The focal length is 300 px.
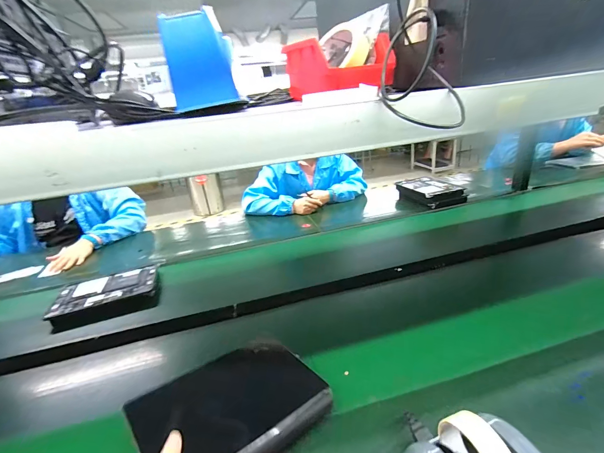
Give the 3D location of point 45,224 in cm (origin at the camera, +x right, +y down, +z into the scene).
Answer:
(-109.7, -0.7, 130.1)

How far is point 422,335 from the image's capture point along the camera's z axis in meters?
0.627

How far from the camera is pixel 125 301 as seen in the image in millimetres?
819

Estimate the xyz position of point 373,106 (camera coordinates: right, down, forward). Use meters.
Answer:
(0.071, -0.121, 0.305)

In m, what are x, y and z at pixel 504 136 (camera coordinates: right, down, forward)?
(1.112, -0.495, 1.671)

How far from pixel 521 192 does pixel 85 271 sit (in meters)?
1.715

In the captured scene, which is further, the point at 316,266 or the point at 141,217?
the point at 141,217

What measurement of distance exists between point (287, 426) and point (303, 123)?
1.264 feet

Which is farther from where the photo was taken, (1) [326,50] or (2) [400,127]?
(1) [326,50]

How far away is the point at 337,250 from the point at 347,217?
1.332 feet

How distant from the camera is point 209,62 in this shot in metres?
0.325

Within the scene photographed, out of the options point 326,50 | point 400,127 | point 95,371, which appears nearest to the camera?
point 400,127

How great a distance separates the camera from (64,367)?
64.6 cm

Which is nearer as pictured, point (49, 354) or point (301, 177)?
point (49, 354)

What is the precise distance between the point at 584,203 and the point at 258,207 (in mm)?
1530

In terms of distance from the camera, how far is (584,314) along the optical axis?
2.027 ft

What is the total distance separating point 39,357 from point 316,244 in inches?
29.87

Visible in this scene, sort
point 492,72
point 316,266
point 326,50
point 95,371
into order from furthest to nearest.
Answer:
point 316,266, point 95,371, point 326,50, point 492,72

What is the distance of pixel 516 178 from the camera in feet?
4.137

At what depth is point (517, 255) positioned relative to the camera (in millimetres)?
863

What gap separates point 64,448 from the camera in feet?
1.691

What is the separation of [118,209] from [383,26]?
50.32 inches

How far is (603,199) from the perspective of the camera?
4.633 feet
